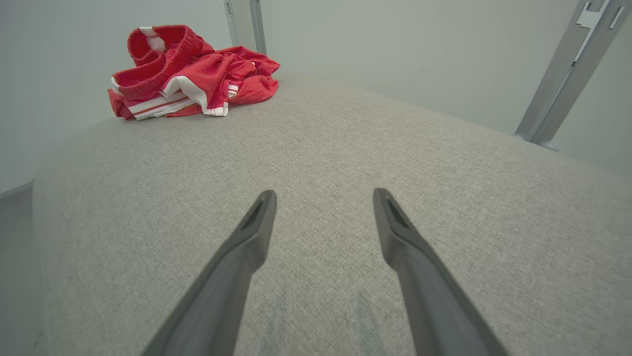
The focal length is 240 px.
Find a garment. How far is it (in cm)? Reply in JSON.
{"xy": [187, 78], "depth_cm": 30.9}
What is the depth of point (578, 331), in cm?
12.3
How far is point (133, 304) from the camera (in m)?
0.161
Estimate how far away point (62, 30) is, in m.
0.620
